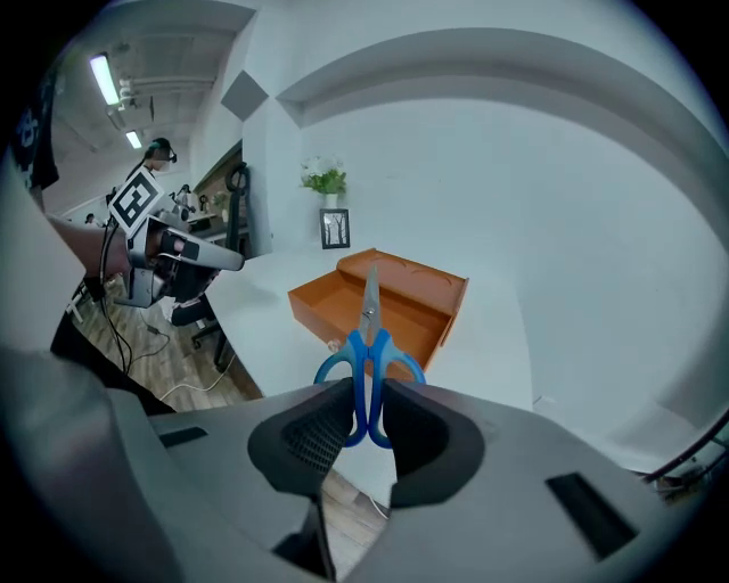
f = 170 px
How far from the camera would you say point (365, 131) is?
about 0.601 m
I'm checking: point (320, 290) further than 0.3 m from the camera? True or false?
true
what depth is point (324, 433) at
about 0.067 m
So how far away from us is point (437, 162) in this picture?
about 0.514 m
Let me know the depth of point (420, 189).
about 0.588 m
